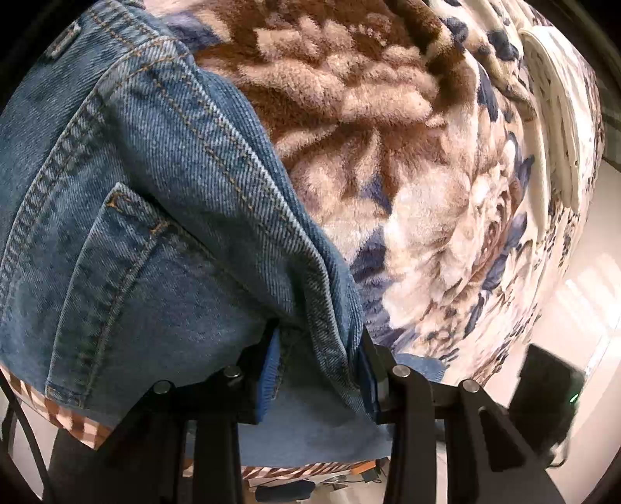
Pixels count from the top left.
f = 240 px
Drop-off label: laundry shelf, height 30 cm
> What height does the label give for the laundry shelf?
30 cm
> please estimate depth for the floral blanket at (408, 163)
about 12.9 centimeters
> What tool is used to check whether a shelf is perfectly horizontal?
A spirit level
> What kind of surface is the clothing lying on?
A soft, flower-patterned blanket
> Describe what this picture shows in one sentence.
A black two-fingered gripper is at a piece of blue denim clothing that lies on a soft blanket with a brown, cream and blue flower pattern.
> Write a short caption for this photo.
A black gripper reaches for the edge of a blue denim garment on a flowery blanket.
